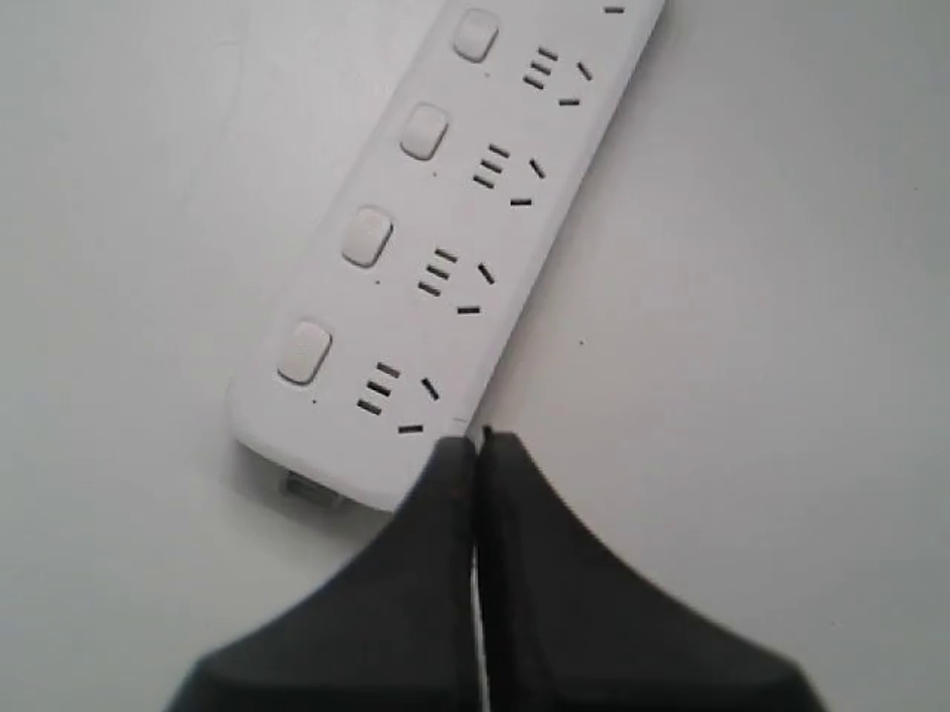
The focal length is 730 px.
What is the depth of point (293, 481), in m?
0.24
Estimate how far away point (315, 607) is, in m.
0.07
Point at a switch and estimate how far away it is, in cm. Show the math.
Position in the image: (423, 132)
Endpoints: (406, 123), (441, 140)
Apparent size = √((441 - 406)² + (140 - 123)²) = 39 px
True size ≈ 1.3 cm
Depth = focal length · true size / apparent size = 730 · 1.3 / 39 = 24.3 cm
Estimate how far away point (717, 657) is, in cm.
5.8
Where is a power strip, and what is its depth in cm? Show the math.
Position in the image: (401, 304)
Endpoints: (355, 167), (538, 270)
Apparent size = √((538 - 355)² + (270 - 167)²) = 210 px
True size ≈ 6.9 cm
Depth = focal length · true size / apparent size = 730 · 6.9 / 210 = 24.0 cm
